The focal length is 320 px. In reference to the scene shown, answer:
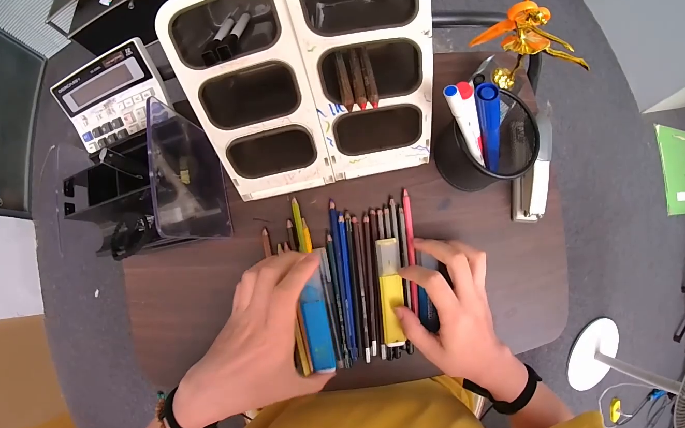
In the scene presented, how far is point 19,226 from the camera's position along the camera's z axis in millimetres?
1196

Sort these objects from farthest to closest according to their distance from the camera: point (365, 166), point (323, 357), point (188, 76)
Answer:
point (365, 166) → point (323, 357) → point (188, 76)

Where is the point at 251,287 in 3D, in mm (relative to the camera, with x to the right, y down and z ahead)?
(-79, 65, 268)

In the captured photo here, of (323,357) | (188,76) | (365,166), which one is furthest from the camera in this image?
(365,166)

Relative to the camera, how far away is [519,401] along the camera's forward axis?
29.0 cm

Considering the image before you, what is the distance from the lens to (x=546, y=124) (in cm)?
30.1

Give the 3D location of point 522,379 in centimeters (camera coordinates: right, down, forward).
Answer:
(21.7, 19.5, 29.8)

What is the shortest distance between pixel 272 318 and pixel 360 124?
205 mm

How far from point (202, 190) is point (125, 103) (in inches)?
5.92

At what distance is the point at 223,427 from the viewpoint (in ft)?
1.47

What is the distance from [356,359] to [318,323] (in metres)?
0.08

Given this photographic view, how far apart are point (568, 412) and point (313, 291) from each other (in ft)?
1.32

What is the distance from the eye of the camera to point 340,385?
34.0 centimetres

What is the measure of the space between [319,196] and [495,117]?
20.8 cm

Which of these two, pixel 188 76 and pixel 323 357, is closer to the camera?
pixel 188 76

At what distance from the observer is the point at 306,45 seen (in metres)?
0.22

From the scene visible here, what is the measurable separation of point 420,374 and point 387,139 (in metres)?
0.27

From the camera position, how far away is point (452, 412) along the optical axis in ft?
1.00

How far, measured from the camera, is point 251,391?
0.24 metres

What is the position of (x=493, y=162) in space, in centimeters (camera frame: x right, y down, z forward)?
(16.7, -5.5, 32.1)

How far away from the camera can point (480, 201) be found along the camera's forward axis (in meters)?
0.36
